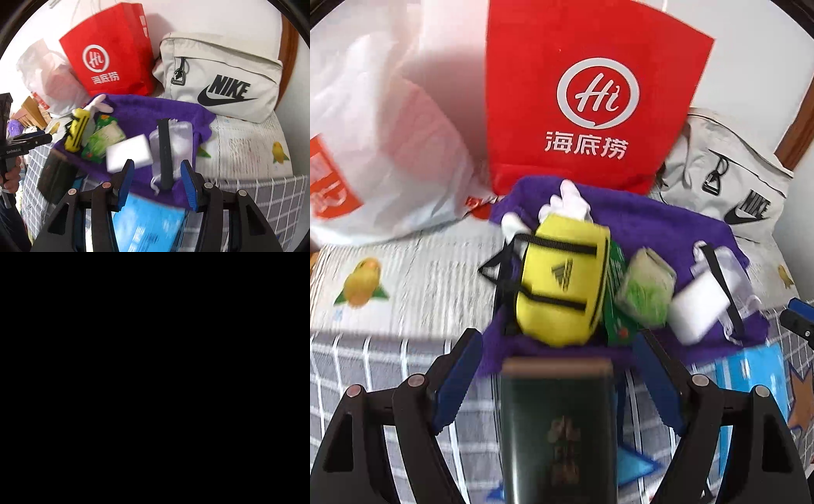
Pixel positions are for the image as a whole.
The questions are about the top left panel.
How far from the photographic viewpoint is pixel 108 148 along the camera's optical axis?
0.709ft

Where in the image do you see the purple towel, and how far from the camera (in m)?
(151, 112), 0.291 m

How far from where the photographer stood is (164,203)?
0.14 meters

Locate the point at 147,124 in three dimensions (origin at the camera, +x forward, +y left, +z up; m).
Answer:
(0.274, 0.023, 0.017)

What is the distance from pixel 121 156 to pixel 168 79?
0.20 m

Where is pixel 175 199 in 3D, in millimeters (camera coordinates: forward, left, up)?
(151, -25, -98)

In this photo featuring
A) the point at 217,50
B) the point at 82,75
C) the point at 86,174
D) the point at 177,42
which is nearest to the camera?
the point at 217,50

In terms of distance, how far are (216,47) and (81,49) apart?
324 millimetres

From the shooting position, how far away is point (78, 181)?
21.8 centimetres

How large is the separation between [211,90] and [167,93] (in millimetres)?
108

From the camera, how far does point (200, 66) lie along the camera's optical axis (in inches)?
8.03

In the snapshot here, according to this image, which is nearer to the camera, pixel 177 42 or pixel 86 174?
pixel 177 42

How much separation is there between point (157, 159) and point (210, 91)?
172 mm

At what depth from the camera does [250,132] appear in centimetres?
22.2

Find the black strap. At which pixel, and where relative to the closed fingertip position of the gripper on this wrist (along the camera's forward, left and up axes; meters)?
(164,153), offset (0.082, -0.012, -0.002)

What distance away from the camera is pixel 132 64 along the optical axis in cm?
24.4

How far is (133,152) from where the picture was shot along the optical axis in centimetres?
20.1

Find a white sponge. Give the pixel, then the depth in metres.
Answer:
(129, 153), 0.201 metres

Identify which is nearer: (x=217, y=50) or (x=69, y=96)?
(x=217, y=50)

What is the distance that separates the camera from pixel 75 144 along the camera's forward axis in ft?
0.75
